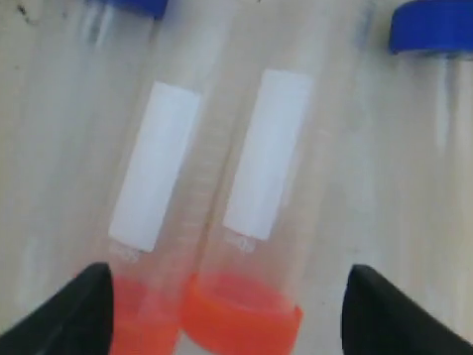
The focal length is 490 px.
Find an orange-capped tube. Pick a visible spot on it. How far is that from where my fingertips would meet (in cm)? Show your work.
Where the fingertips would meet: at (231, 300), depth ≈ 12.0 cm
Orange-capped tube: at (242, 313), depth ≈ 13.4 cm
Ahead = object depth - fingertip depth = 13.4 - 12.0 = 1.4 cm
Right of the fingertips ≈ 0.3 cm
Down from the fingertips ≈ 0.7 cm
Straight-line distance = √(ahead² + right² + down²) = √(1.4² + 0.3² + 0.7²) = 1.6 cm
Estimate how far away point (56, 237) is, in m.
0.159
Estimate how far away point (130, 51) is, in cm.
15.2
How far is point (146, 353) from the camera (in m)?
0.141
